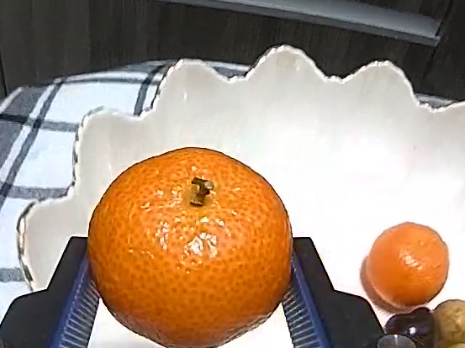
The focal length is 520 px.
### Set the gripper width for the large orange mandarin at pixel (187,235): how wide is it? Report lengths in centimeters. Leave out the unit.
4.3

